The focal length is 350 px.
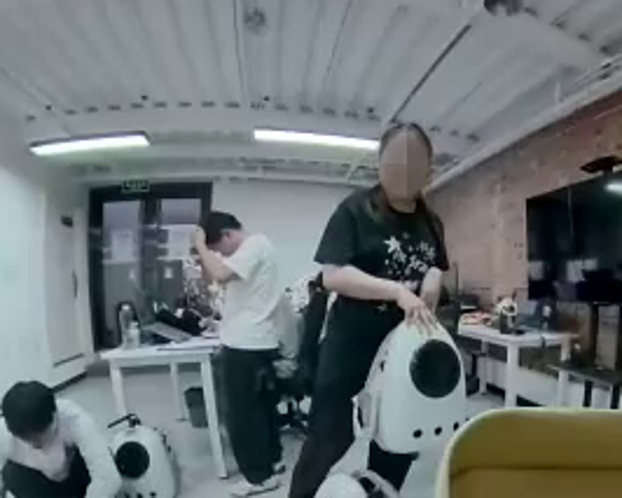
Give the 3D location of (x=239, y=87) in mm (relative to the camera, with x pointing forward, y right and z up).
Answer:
(3388, -692, 1470)

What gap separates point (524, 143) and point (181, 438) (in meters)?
3.758

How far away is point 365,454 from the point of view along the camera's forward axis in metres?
1.928

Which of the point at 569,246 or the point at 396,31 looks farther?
the point at 396,31

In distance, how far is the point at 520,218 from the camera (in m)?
2.830

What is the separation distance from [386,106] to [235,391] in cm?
305.4

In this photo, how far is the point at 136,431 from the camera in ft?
5.324

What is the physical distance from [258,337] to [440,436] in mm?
1061

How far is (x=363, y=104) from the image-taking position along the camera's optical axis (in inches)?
140.73

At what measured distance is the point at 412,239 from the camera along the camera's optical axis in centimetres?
114.2

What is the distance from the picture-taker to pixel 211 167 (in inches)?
188.67

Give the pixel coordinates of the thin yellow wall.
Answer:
(609,494)

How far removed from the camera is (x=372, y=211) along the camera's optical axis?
1153 mm

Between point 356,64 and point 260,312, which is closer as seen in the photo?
point 260,312

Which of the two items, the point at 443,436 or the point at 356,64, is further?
the point at 356,64

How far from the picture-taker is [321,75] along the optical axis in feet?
10.399

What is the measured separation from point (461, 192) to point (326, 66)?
2116mm

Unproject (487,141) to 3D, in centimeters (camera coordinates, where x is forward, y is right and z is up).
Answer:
(349.9, 178.0, 124.0)
